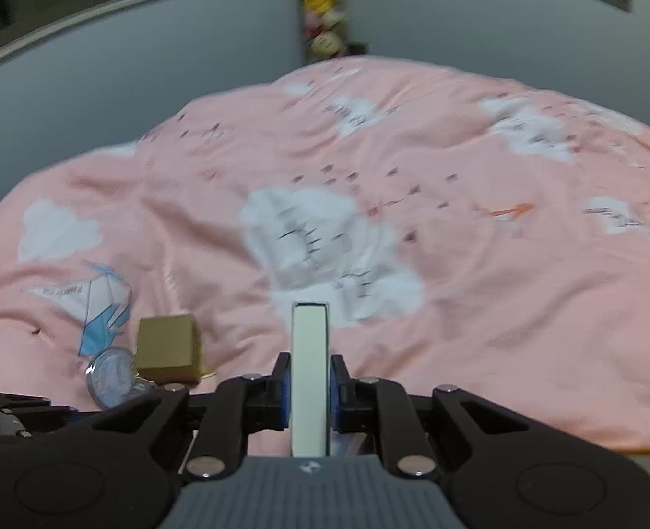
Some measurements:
Depth-wise, of the spot at pixel (x=417, y=30) and the spot at pixel (x=389, y=338), the nearer is the spot at pixel (x=389, y=338).
The camera is separated from the spot at pixel (x=591, y=166) by 56.8 centimetres.
The spot at pixel (x=174, y=364) appears at a camera distance of 30.4 centimetres.
